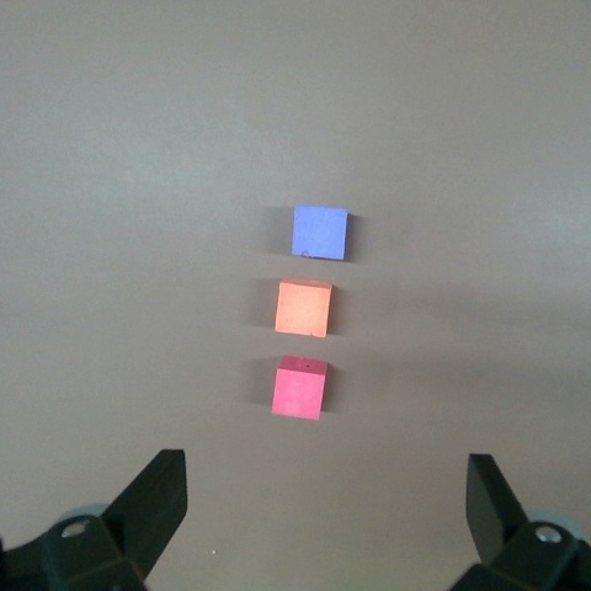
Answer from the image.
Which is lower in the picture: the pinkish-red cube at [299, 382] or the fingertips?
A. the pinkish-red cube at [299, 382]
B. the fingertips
B
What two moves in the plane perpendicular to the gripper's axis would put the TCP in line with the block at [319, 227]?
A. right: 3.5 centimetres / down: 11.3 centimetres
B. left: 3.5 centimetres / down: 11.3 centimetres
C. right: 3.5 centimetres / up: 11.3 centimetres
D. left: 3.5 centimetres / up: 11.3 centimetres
D
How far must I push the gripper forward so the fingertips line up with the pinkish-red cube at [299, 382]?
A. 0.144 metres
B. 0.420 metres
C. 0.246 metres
B
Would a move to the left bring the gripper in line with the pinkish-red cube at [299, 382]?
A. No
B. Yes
B
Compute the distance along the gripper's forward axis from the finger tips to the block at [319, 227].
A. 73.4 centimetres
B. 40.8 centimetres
B
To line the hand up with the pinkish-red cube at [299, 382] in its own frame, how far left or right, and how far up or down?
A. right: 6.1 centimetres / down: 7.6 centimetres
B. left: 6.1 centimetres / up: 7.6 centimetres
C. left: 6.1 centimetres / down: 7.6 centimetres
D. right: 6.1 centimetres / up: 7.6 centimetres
C
